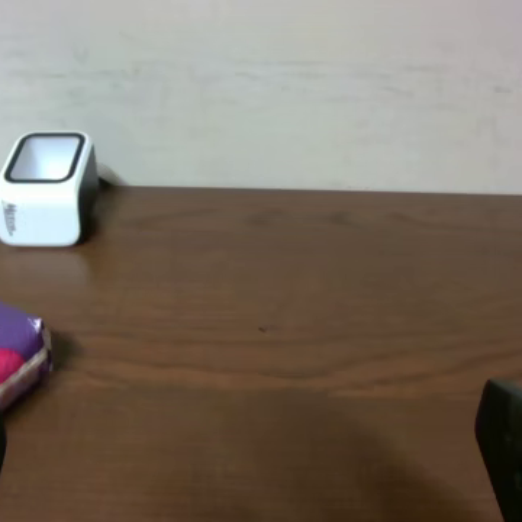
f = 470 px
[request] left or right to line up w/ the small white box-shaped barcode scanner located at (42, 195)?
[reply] left
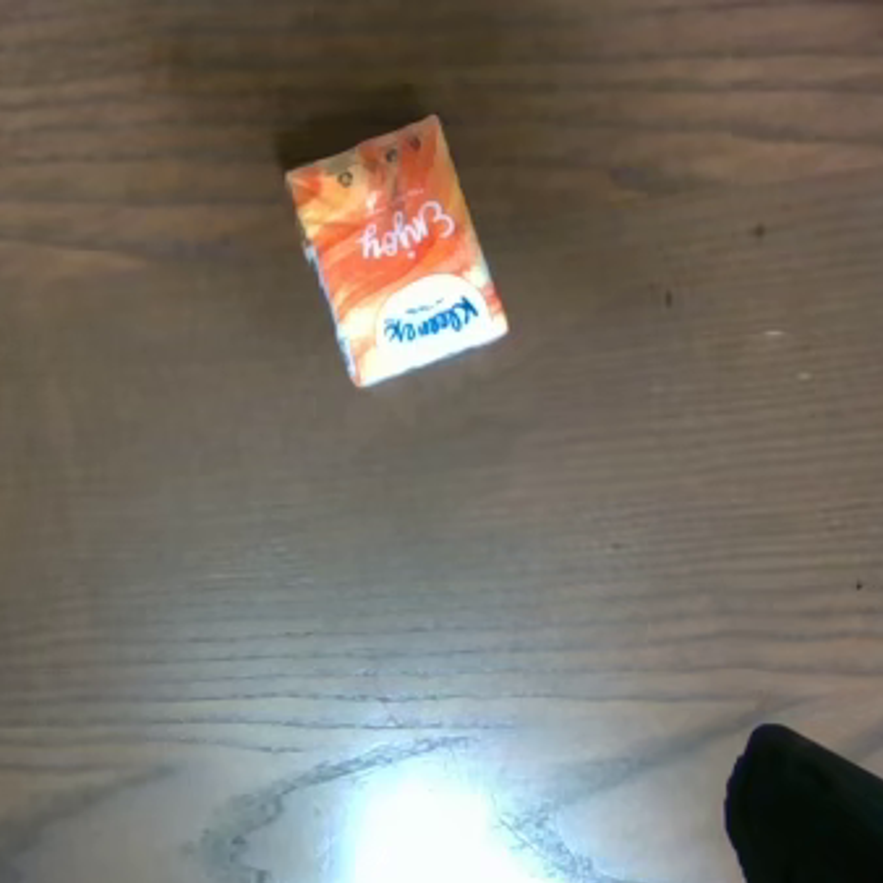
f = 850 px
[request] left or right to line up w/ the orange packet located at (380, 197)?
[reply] right
